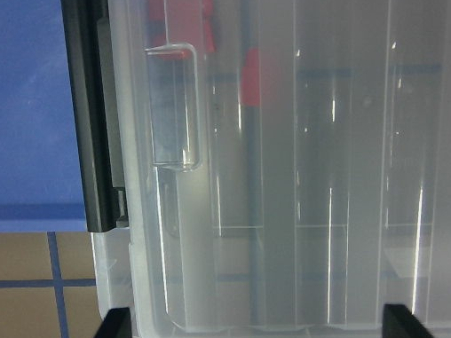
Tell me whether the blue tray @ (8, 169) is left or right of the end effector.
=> Left
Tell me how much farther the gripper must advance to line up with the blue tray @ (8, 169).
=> 30.6 cm
